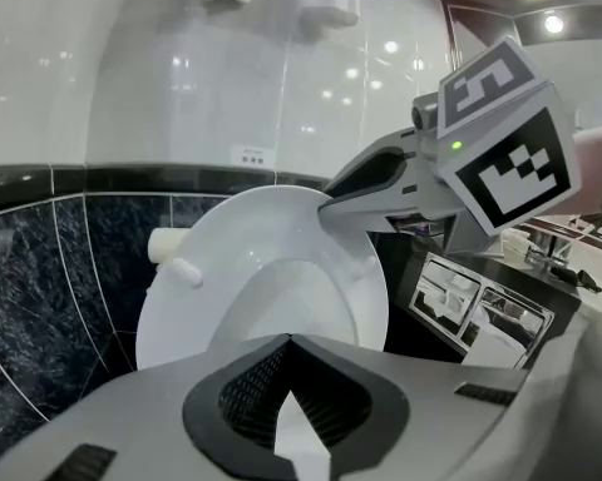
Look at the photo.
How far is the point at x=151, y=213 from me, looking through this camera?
About 357 millimeters
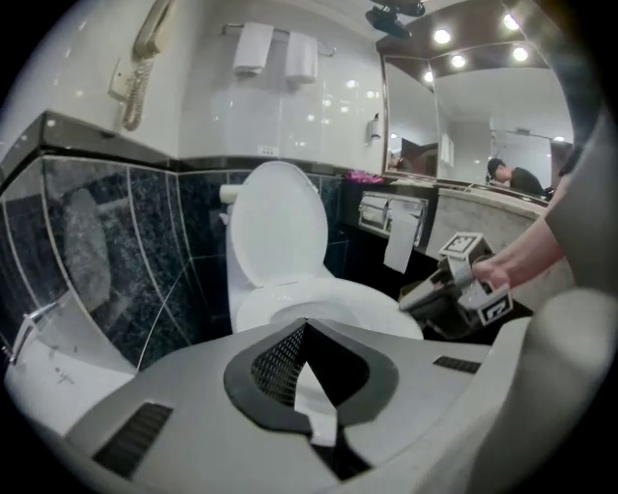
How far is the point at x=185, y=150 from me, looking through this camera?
About 448 millimeters
